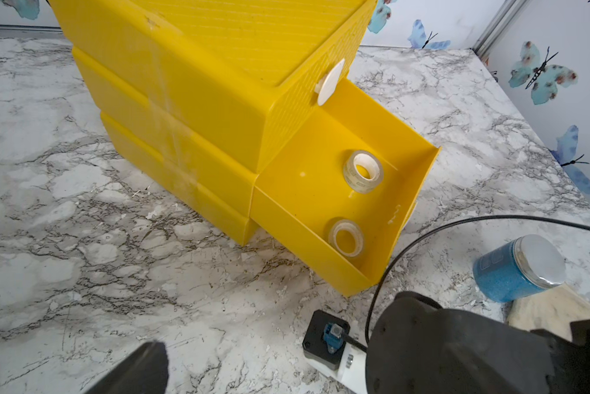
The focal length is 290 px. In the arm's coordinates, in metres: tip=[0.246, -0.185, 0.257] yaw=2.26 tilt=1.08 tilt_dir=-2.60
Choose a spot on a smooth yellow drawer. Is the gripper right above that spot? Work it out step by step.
Smooth yellow drawer: at (234, 223)
Spot straight below the gripper: (240, 386)
Error right in the image ≈ -0.027 m
Error up in the image ≈ 0.139 m
Image right, in the arm's axes = (cos(yaw), sin(yaw)) = (cos(2.26), sin(2.26)) = (-0.636, 0.772)
Image up, in the arm's axes = (-sin(yaw), cos(yaw)) = (-0.772, -0.636)
Move = error right * image right + error up * image up = -0.027 * (-0.636, 0.772) + 0.139 * (-0.772, -0.636) = (-0.090, -0.109) m
Goal = tip + move = (0.246, -0.185) + (-0.090, -0.109) = (0.156, -0.294) m
Length of the move = sqrt((-0.090)^2 + (-0.109)^2) = 0.141 m
Lined up (within 0.02 m)? 0.141 >= 0.02, so no
